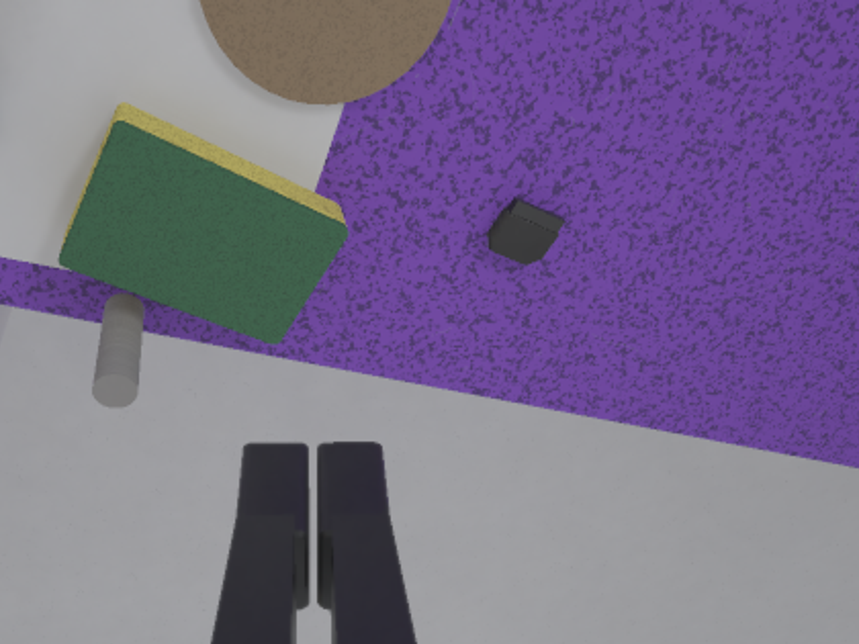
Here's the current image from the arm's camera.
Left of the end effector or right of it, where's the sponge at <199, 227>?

left

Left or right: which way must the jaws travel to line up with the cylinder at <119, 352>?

left

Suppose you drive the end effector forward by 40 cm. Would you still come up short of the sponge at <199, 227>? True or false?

false

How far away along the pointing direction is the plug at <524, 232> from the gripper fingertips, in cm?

25.5

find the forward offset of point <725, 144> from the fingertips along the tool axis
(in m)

0.274

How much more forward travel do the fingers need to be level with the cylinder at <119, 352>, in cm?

19.2

